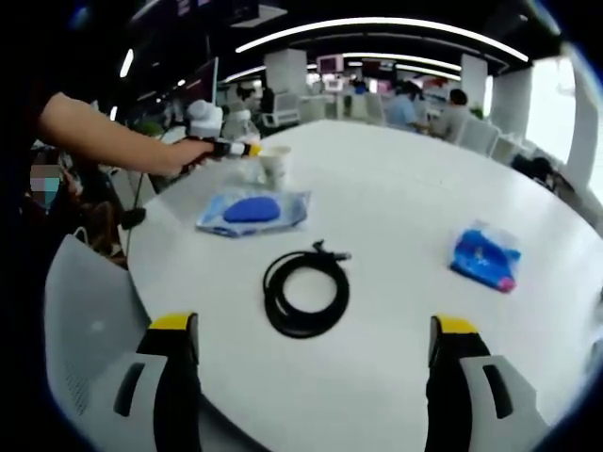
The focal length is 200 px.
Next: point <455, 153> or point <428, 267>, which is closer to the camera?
point <428, 267>
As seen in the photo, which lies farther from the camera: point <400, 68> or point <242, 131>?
point <400, 68>
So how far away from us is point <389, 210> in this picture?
35.0 centimeters
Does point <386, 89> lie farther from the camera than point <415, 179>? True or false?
true
